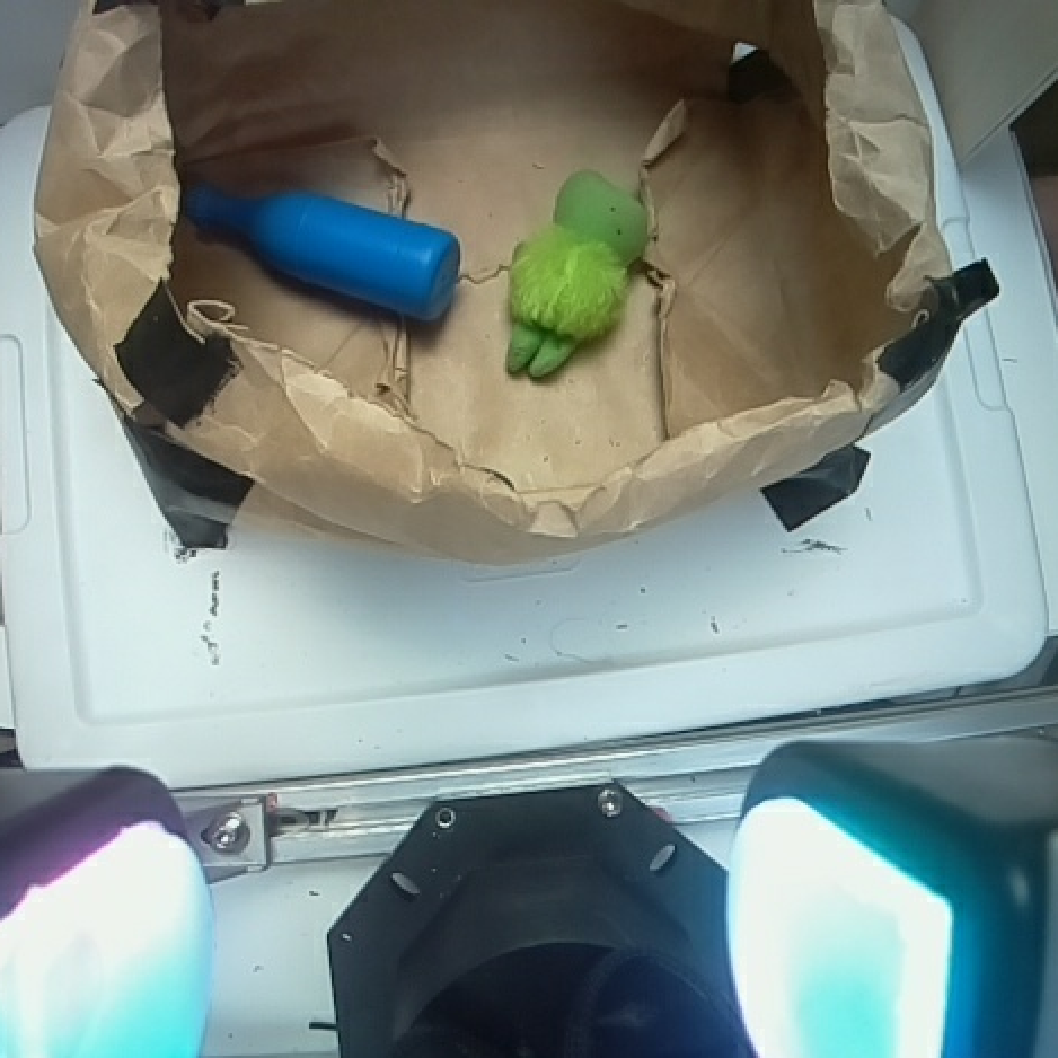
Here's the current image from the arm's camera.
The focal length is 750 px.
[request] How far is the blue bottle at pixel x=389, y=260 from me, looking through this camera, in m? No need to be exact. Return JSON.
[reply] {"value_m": 0.27}
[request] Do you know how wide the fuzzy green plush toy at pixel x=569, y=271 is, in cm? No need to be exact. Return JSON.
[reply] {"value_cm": 4}
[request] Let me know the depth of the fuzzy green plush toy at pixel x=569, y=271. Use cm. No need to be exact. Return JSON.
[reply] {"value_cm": 27}
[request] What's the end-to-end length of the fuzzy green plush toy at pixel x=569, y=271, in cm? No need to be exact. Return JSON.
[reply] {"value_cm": 8}
